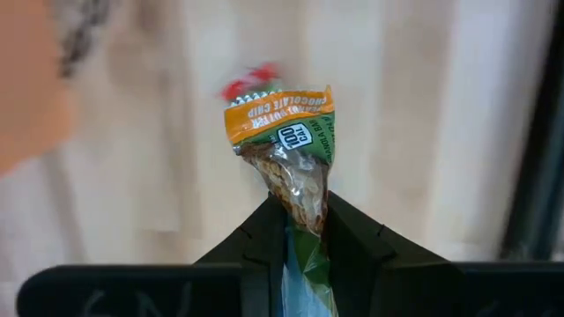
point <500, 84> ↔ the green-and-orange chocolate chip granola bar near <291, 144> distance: 16.3 cm
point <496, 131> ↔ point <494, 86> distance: 2.9 cm
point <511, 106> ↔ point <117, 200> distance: 27.6 cm
